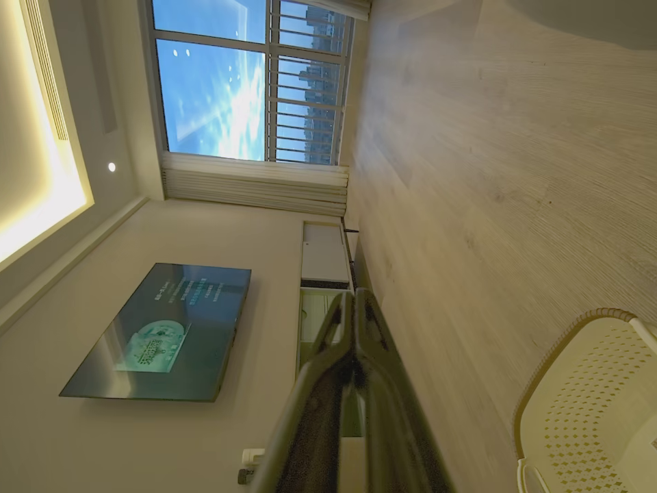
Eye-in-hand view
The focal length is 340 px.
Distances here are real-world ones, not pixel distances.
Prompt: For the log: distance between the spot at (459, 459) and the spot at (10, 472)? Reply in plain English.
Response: The actual distance between the spot at (459, 459) and the spot at (10, 472) is close to 6.0 ft.

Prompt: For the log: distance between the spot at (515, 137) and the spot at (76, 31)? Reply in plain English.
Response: The actual distance between the spot at (515, 137) and the spot at (76, 31) is close to 13.4 ft.

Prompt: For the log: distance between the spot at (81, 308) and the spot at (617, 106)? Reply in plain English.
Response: The actual distance between the spot at (81, 308) and the spot at (617, 106) is close to 9.7 ft.

